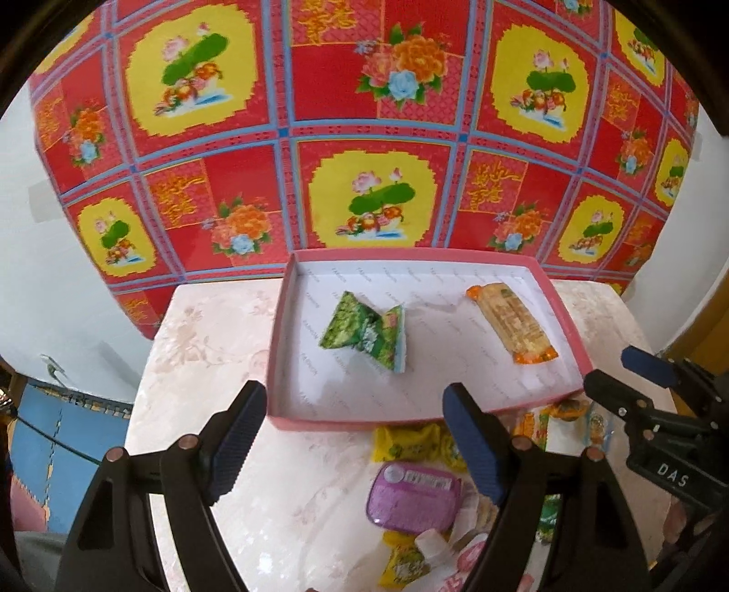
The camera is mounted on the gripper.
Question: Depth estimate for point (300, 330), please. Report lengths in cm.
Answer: 24.8 cm

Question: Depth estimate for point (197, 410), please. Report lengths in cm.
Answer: 19.3 cm

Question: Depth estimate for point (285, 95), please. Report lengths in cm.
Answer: 15.8 cm

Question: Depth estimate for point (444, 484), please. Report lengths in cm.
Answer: 14.9 cm

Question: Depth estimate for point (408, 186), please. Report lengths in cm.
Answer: 22.8 cm

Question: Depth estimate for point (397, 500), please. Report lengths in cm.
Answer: 14.4 cm

